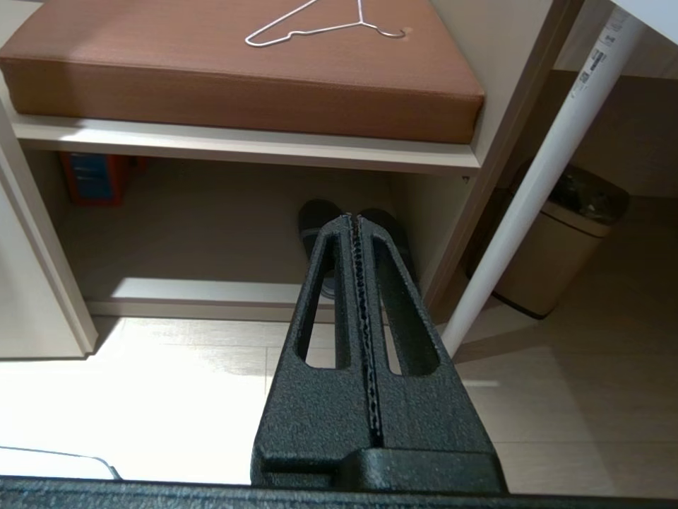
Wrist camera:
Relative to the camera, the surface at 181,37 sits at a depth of 65 centimeters.
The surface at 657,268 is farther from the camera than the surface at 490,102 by 53 centimeters.
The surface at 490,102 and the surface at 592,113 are 16 centimeters apart.
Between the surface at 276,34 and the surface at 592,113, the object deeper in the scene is the surface at 276,34.
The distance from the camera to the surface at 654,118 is 123 centimeters.
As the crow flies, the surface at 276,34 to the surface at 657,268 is 110 centimeters.
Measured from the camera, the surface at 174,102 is 63 centimeters away.
